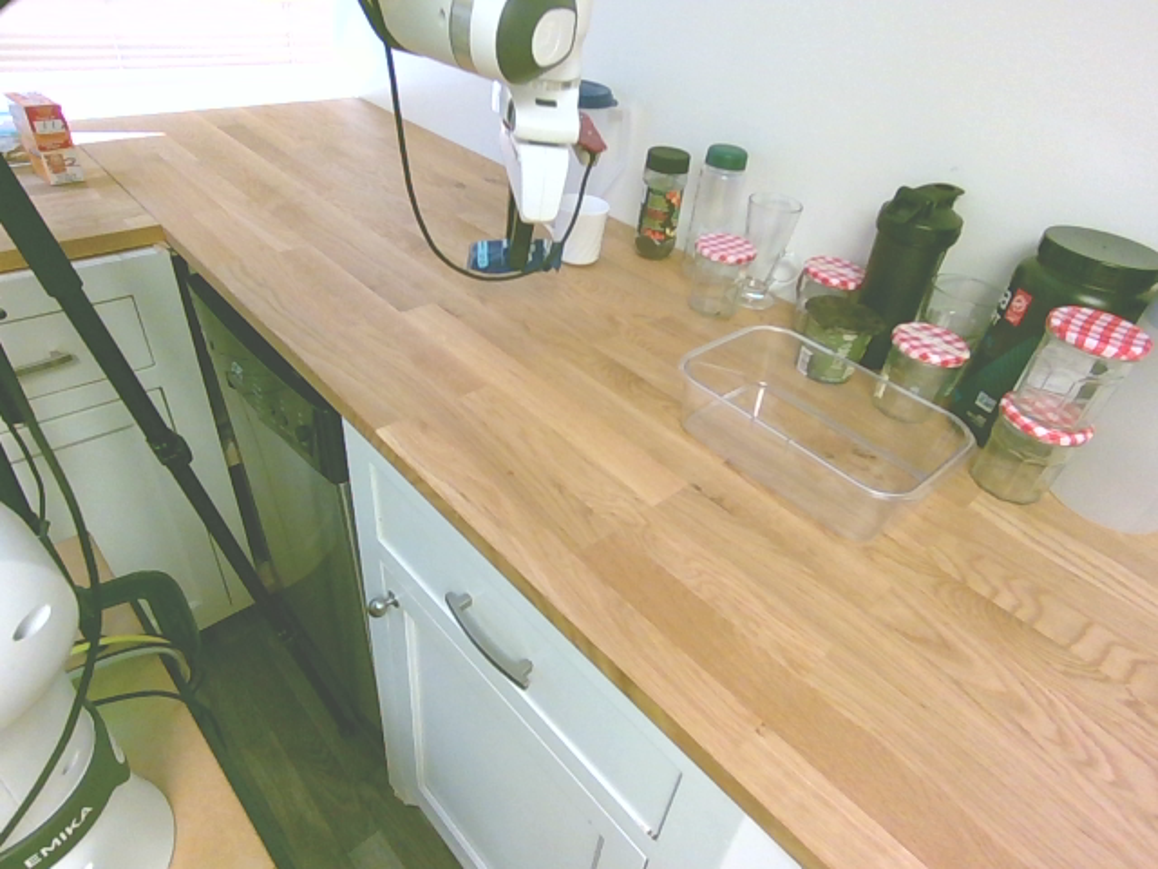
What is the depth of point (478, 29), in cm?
58.3
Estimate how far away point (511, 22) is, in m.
0.574
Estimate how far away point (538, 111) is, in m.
0.680
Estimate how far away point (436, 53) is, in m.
0.625
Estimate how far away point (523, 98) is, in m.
0.686
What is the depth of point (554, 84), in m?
0.691
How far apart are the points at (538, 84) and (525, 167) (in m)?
0.082
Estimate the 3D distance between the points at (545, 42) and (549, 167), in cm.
11.5
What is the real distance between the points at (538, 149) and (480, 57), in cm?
10.7
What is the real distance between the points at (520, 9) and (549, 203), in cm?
18.1
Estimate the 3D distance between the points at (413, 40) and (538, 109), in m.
0.126
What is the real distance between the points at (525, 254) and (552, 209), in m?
0.123
